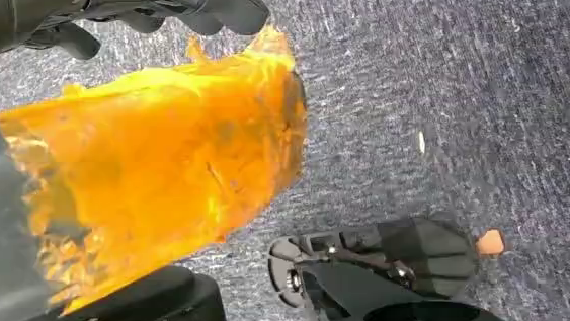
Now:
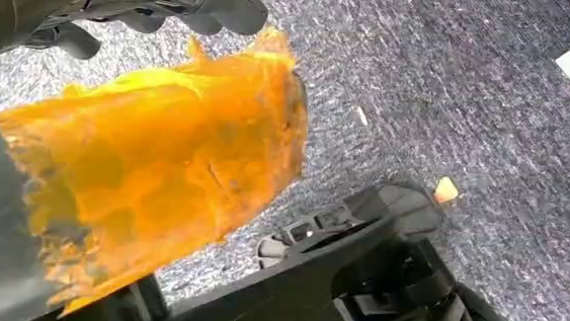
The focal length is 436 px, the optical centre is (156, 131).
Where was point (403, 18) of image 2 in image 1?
[502, 48]
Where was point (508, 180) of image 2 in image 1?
[565, 252]
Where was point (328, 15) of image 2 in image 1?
[415, 24]
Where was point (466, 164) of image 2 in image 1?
[522, 222]
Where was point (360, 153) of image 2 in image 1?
[408, 180]
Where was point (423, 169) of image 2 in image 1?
[472, 215]
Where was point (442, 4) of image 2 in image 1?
[555, 44]
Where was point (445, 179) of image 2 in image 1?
[494, 232]
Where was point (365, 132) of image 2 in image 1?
[420, 159]
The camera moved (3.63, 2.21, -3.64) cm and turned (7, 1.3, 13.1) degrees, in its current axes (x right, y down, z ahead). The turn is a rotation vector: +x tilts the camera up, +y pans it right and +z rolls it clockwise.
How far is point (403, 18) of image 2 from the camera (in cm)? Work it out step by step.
Match in image 1: (502, 48)
Lens distortion: small
Corrected for the turn = (502, 48) rotated by (-7, -1.3, -13.1) degrees = (457, 31)
Parallax in x = 457 − 403 = 54 px
Pixels from centre = 457 − 156 = 301 px
Depth = (focal length × move right − pixels from centre × move ahead) ÷ parallax = (436 × 3.63 − 301 × (-3.64)) ÷ 54 = (1582.68 − (-1095.64)) ÷ 54 = 2678.32 ÷ 54 = 49.6 cm
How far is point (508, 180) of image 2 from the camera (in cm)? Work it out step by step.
Match in image 1: (565, 252)
Lens distortion: too large to triangulate
Depth ≈ 43.5 cm
